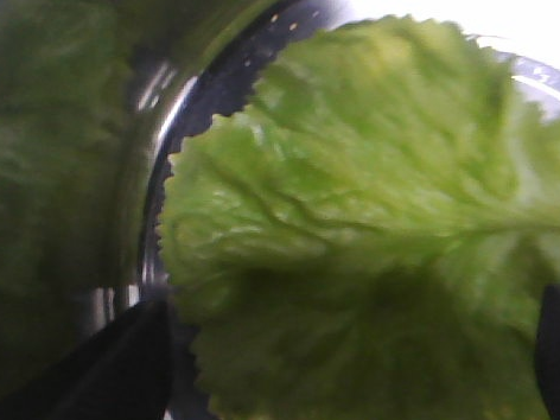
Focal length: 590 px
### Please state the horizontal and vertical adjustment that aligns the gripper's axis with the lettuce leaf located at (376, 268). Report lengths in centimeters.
0.6 cm to the right, 0.9 cm up.

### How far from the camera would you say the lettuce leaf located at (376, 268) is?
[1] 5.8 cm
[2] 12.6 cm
2

